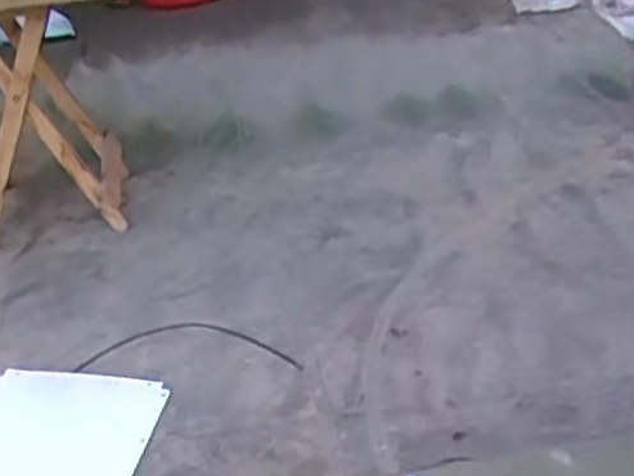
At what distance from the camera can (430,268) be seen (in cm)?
146.0

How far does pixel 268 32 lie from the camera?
2.137m

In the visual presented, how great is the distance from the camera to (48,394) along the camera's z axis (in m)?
1.170

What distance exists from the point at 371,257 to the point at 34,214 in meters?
0.708

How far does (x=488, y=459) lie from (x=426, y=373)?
18.8 centimetres

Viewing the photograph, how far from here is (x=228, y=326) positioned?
4.319 feet

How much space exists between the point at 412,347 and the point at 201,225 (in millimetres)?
559

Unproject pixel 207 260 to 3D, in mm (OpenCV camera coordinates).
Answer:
(-202, 42, 1516)

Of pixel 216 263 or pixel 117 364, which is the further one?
pixel 216 263

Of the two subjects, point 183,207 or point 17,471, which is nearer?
point 17,471

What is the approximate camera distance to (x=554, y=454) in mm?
1035

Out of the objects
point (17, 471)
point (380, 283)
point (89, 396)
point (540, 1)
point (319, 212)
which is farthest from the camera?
point (540, 1)

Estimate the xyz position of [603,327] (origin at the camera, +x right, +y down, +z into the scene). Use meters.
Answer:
(0.428, 0.136, 1.269)

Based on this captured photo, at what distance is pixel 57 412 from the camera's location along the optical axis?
3.745 feet

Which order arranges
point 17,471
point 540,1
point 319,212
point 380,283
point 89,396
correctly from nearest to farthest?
point 17,471, point 89,396, point 380,283, point 319,212, point 540,1

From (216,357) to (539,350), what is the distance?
0.483 metres

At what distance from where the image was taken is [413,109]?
1.981 meters

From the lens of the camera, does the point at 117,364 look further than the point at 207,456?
Yes

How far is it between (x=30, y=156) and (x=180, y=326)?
0.632 metres

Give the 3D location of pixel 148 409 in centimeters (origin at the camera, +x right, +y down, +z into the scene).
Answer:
(-24.4, 24.9, 116.7)

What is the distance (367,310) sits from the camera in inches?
52.94

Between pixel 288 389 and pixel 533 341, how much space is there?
380 millimetres

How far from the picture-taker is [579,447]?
1050mm
